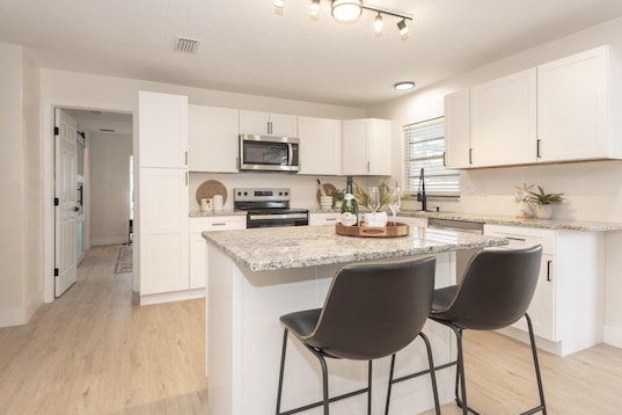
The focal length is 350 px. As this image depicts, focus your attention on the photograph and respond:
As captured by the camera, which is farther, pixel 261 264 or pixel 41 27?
pixel 41 27

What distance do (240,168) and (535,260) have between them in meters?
3.34

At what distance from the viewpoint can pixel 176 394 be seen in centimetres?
204

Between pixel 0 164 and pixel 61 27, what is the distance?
4.24 feet

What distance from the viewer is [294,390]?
5.13 feet

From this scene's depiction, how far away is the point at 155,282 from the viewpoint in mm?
3607

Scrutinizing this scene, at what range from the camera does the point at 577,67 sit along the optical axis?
99.7 inches

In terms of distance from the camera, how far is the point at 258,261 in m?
1.16

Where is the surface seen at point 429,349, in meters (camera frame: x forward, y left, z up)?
(1.33, -0.44, -0.52)

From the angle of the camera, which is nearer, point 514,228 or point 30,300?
point 514,228

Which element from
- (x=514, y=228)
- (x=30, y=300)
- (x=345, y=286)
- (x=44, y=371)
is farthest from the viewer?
(x=30, y=300)

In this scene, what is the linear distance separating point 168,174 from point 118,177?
15.7 ft

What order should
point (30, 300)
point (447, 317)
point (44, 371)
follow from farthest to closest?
point (30, 300), point (44, 371), point (447, 317)

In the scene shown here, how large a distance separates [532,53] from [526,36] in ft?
1.04

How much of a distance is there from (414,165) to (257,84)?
7.30 ft

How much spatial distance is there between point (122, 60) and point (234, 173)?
5.50ft

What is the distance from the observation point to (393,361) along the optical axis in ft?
5.58

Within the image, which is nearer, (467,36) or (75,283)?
(467,36)

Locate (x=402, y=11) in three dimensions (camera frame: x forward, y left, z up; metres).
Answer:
(2.43, -0.64, 1.37)

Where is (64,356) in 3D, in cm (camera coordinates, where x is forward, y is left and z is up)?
(247, 172, -103)

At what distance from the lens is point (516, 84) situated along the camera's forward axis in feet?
9.68

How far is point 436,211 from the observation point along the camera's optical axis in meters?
4.08

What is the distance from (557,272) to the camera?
96.5 inches
